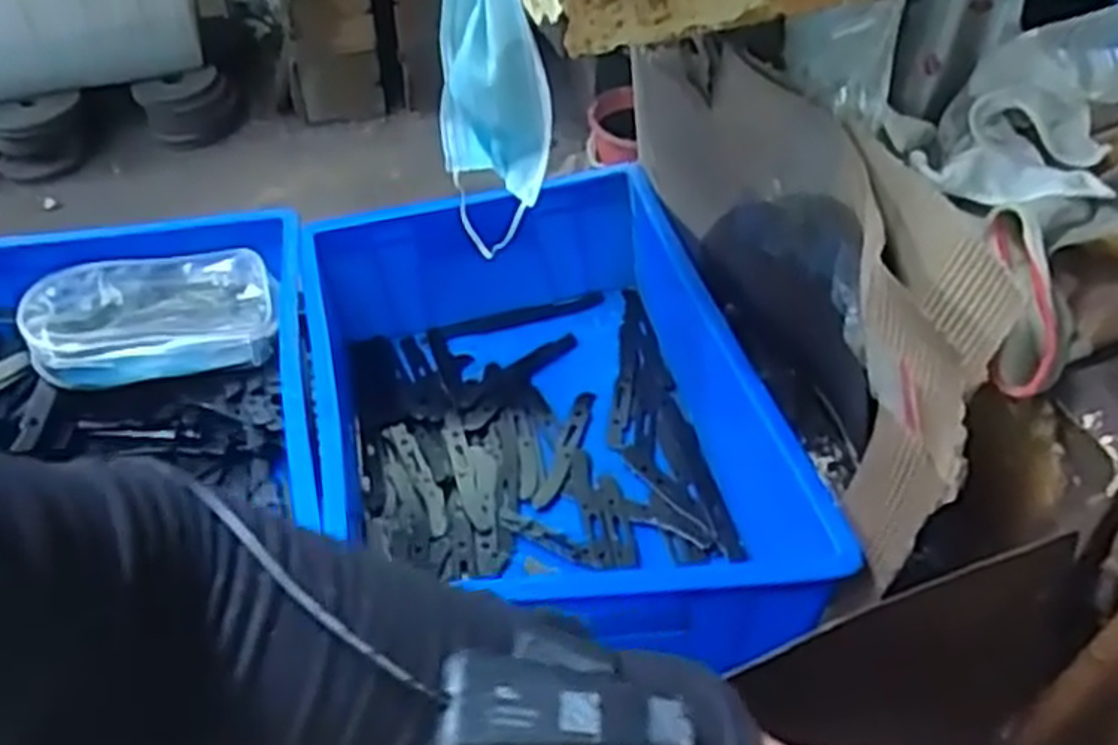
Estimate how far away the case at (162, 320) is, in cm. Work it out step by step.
Opposite edges: (21, 337), (273, 299)
Real size ≈ 21.1 cm
Apparent size = √((273 - 21)² + (337 - 299)²) = 255 px
Focal length ≈ 990 px
Distance = focal length · real size / apparent size = 990 · 21.1 / 255 = 81.9 cm
